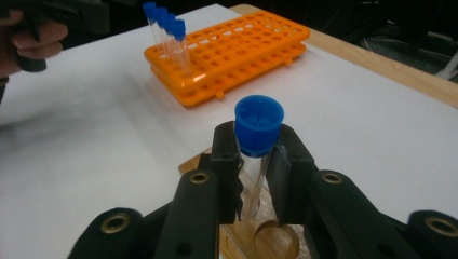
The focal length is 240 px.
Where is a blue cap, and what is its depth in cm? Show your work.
Position in the image: (259, 113)
Edges: (234, 126), (280, 126)
Size in the image = 280 − 234 = 46 px
Physical size ≈ 1.4 cm
Depth = focal length × physical size / size in the image = 240 × 1.4 / 46 = 7.3 cm
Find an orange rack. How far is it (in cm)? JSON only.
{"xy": [242, 46], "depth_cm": 34.7}
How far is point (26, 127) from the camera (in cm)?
31.7
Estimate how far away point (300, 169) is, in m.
0.072
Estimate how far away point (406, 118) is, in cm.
29.6
